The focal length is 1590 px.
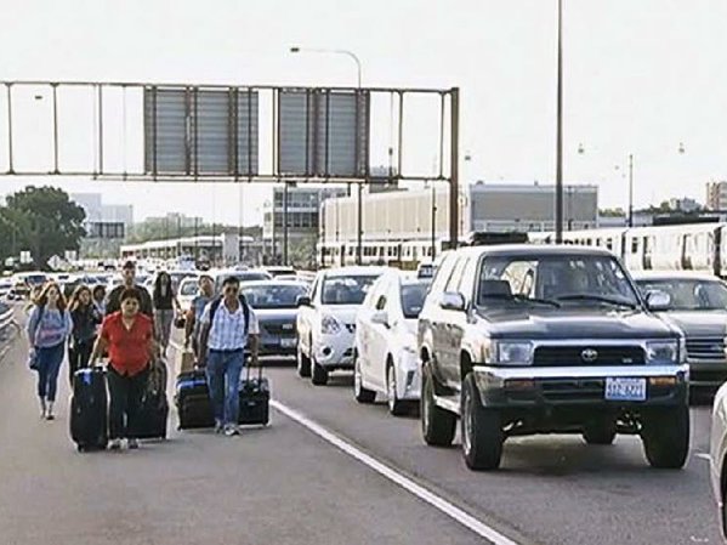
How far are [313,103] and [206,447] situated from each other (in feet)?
111

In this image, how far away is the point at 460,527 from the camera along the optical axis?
10.7 meters

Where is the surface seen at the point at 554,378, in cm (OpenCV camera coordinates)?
(158, 88, 1313)

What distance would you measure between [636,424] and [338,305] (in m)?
11.5

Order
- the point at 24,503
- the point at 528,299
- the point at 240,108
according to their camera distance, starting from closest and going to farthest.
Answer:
the point at 24,503 < the point at 528,299 < the point at 240,108

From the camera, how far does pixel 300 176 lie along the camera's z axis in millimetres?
49959

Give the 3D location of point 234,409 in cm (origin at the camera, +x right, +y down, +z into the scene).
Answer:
(-141, 150, 1739)

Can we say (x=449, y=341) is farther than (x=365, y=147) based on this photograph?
No

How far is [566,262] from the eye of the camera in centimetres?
1463

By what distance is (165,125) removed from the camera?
4856cm

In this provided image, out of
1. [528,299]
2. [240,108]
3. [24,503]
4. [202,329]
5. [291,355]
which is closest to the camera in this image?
[24,503]

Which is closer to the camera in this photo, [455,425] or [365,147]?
[455,425]

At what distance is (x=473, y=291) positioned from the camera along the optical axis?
14.6 m

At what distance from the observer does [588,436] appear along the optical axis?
14.9 meters

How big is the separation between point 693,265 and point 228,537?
59134 mm

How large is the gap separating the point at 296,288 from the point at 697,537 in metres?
20.7

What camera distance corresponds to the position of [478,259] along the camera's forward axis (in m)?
14.8

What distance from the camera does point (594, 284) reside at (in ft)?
47.7

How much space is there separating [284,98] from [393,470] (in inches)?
1418

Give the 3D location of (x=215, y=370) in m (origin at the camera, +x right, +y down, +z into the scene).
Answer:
(-1.60, 1.06, 17.17)

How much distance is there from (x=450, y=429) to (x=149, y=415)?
3151 millimetres

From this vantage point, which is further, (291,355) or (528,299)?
(291,355)

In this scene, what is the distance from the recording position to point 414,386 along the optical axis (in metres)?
18.7
